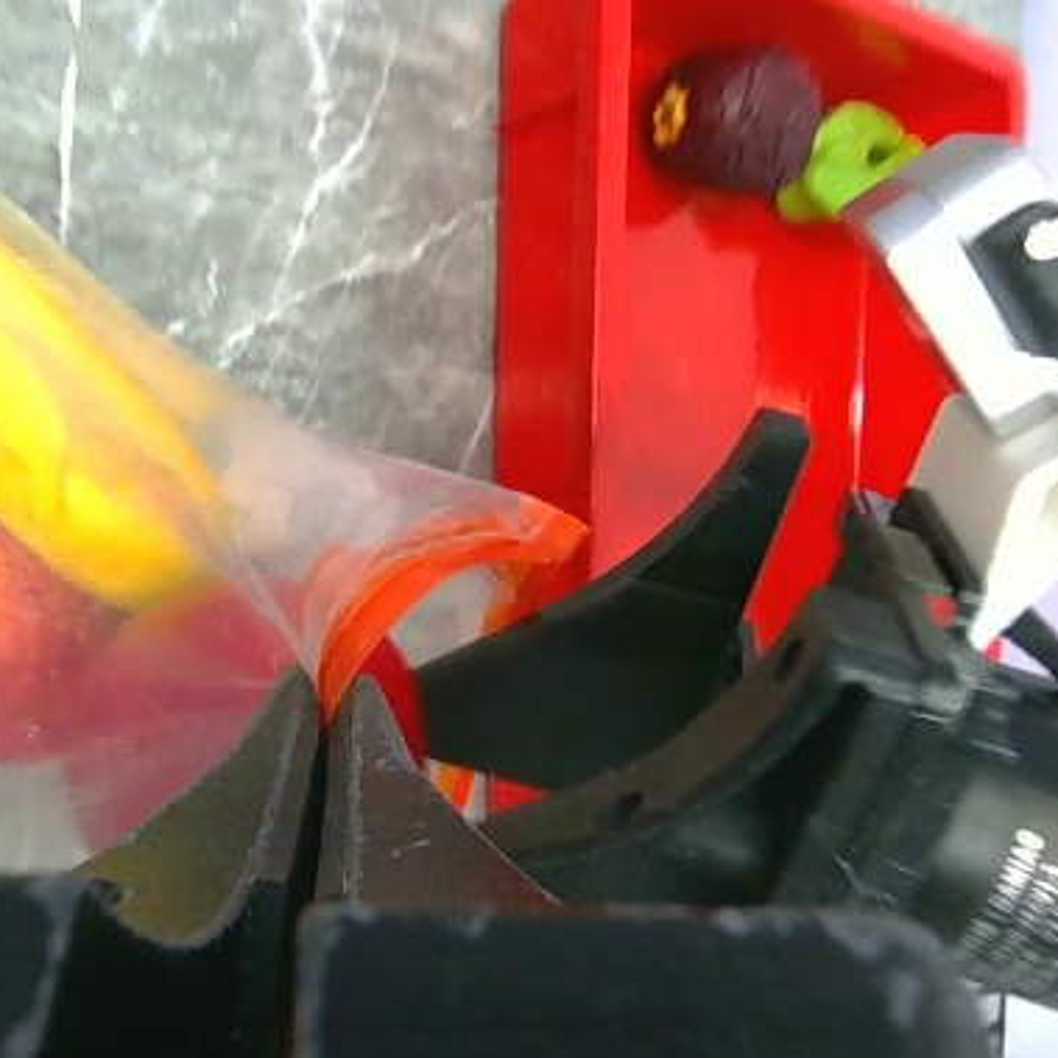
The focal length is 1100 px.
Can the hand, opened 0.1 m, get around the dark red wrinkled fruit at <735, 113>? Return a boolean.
True
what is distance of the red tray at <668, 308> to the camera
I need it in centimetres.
Approx. 50.1 cm.
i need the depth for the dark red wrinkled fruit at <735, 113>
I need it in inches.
Approx. 17.5 in.
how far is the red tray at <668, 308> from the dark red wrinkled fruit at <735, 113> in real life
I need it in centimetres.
Approx. 8.9 cm.
